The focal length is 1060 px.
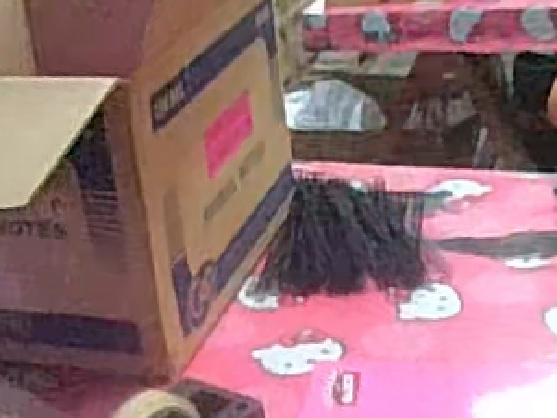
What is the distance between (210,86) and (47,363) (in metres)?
0.313

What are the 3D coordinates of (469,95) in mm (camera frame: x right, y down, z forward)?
(490, -294, 2778)

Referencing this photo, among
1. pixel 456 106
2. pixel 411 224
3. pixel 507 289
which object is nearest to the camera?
pixel 507 289

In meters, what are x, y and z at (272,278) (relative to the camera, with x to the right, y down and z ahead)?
(-0.006, 0.074, 1.133)

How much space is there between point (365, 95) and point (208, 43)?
1831mm

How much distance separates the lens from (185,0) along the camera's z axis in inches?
36.80

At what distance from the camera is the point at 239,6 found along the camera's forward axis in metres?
1.090

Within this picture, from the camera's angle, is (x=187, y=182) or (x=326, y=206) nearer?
(x=187, y=182)

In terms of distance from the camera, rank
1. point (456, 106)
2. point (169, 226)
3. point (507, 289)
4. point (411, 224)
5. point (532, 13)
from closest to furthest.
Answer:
point (169, 226) → point (507, 289) → point (411, 224) → point (532, 13) → point (456, 106)

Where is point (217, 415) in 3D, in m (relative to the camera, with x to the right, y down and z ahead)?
(-0.044, 0.149, 0.764)

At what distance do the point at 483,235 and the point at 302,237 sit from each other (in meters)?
0.208

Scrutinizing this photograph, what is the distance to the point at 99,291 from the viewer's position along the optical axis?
3.215 ft

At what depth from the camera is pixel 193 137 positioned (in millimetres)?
1012

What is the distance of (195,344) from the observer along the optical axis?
1.022 meters

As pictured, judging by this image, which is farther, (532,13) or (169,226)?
(532,13)

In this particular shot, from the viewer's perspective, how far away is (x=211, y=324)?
41.39 inches

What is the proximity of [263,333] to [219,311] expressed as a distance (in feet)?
0.171

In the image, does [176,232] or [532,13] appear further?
[532,13]

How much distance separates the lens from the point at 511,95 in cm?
280.9

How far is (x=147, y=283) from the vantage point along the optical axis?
3.122 feet

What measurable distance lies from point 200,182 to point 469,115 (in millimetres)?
1863

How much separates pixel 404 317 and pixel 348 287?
0.077 m

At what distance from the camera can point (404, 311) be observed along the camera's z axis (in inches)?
42.70
